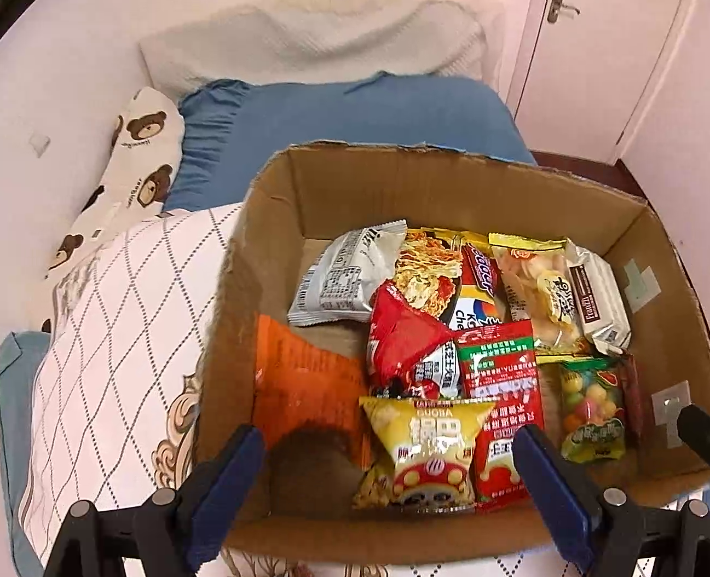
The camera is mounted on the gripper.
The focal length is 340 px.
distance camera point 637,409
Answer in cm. 18.4
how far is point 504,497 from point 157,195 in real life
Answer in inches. 44.7
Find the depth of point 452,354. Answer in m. 0.222
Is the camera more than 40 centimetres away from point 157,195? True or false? true
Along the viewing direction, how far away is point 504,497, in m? 0.185
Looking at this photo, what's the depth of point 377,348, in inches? 8.0
